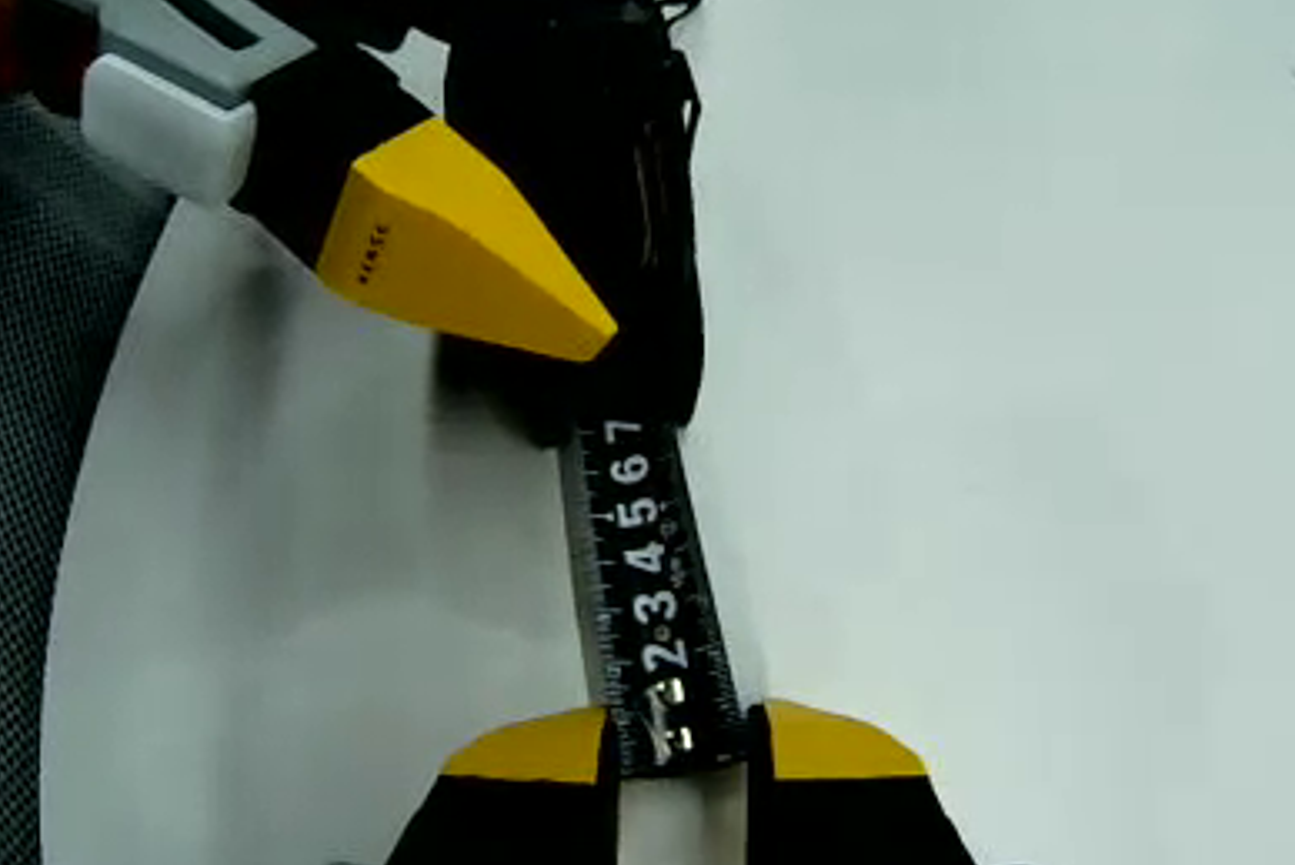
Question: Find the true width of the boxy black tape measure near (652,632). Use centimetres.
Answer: 2.4 cm

